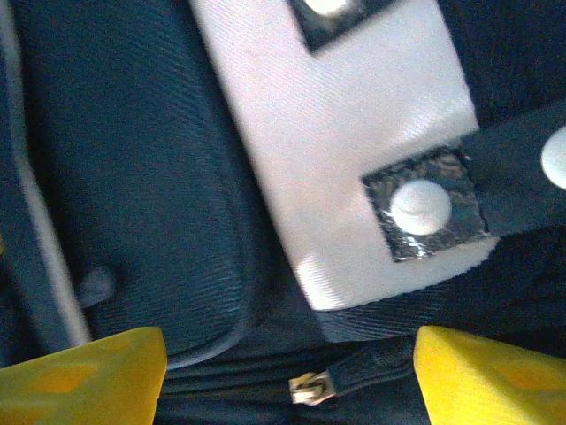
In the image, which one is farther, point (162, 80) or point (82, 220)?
point (82, 220)

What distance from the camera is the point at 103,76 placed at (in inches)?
5.33

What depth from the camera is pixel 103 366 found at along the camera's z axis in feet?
0.23

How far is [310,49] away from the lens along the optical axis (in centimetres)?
9.4

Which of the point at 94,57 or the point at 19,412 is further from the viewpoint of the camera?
the point at 94,57

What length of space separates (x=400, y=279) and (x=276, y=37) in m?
0.08

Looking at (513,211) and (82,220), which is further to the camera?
(82,220)

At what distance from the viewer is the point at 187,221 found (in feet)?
0.40

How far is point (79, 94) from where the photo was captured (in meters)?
0.15

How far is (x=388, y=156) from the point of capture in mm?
91

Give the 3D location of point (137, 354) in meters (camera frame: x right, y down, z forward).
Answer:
(-0.033, 0.031, 0.078)

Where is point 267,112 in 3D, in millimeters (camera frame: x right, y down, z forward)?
(-5, -31, 103)

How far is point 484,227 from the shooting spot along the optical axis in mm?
80

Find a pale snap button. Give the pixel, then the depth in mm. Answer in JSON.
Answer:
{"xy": [420, 208], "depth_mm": 85}

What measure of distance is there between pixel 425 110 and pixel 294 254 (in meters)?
0.06

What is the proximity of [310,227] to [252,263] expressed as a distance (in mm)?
24

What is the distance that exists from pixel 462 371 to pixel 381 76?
70 mm

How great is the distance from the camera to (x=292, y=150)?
10.2cm
